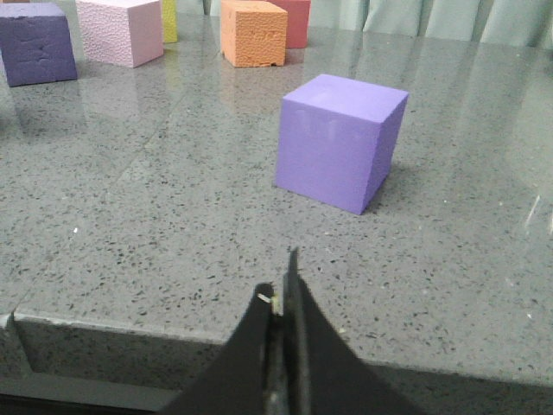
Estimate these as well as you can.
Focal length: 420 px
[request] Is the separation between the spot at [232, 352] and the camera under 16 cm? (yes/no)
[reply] Yes
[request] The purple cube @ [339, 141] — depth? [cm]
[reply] Roughly 23.8 cm
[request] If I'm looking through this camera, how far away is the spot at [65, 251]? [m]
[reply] Roughly 0.211 m
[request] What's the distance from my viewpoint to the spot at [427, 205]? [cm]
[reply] Roughly 27.0 cm
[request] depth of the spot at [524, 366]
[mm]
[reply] Roughly 174 mm
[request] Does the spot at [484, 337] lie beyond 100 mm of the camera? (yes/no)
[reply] Yes
